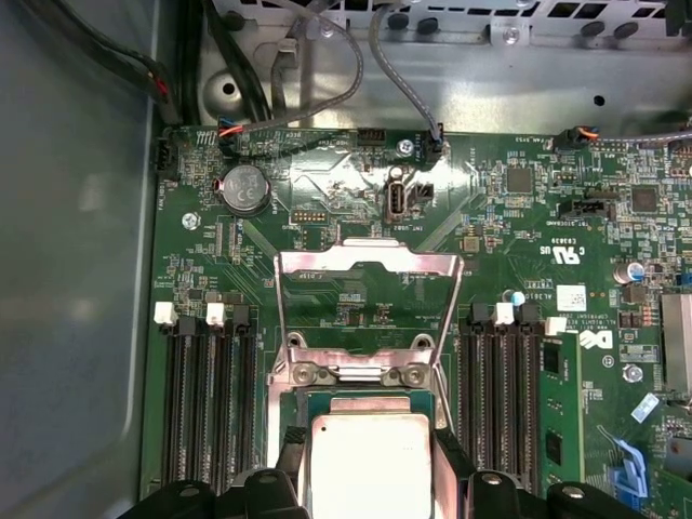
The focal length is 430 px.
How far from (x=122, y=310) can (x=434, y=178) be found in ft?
0.465

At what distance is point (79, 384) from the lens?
0.457 ft

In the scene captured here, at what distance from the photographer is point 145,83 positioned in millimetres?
157

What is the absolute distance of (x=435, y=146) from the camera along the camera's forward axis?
18.3 cm

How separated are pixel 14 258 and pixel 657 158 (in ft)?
0.823

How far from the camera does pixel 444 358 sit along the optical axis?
18.4cm

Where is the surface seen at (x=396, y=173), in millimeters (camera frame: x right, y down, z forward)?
(21, -38, 180)

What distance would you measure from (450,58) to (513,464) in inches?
7.52

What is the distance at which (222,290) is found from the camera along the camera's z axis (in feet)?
0.609

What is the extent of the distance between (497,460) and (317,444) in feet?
0.278

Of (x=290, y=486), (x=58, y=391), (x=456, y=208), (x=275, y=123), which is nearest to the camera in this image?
(x=290, y=486)

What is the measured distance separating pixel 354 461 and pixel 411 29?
0.200m

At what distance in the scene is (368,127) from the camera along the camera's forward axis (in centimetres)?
20.8

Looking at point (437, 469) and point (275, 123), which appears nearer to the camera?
point (437, 469)

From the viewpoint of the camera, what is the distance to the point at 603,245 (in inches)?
7.54

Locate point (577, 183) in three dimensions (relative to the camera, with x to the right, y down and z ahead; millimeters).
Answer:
(106, -37, 194)

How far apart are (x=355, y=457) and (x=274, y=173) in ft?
0.398

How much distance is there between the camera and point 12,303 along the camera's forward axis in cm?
10.9

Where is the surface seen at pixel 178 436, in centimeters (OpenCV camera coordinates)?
(-7.0, 7.2, 17.7)

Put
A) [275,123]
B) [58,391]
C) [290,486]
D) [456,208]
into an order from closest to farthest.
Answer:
[290,486], [58,391], [275,123], [456,208]

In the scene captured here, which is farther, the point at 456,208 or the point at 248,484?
the point at 456,208

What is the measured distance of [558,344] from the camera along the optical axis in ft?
0.545

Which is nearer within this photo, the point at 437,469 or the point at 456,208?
the point at 437,469
